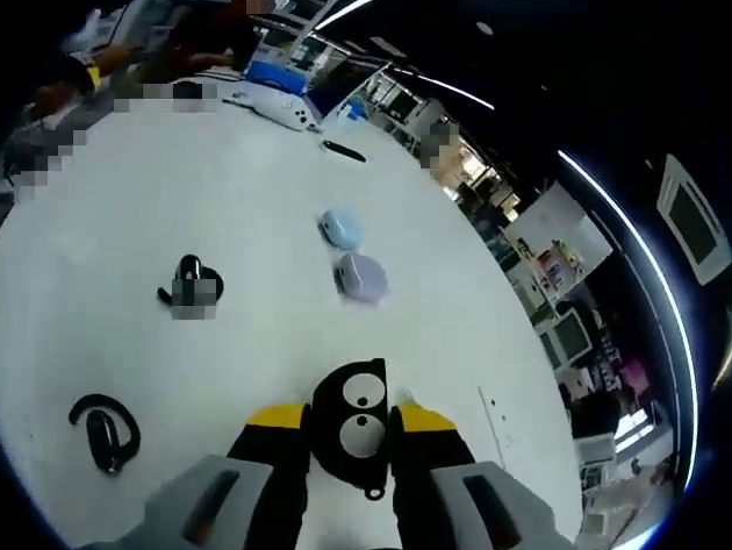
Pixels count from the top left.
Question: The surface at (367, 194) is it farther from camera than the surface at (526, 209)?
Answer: no

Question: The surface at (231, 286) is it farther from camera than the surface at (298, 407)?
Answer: yes

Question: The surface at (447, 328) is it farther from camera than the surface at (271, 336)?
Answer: yes

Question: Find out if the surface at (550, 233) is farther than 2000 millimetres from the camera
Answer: yes

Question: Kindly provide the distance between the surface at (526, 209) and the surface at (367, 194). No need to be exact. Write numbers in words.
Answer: five thousand two hundred forty millimetres

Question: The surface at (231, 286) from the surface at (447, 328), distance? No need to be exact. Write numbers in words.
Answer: two hundred sixty-five millimetres

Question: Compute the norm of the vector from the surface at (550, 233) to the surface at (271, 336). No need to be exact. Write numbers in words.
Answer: five thousand one hundred eighty-seven millimetres

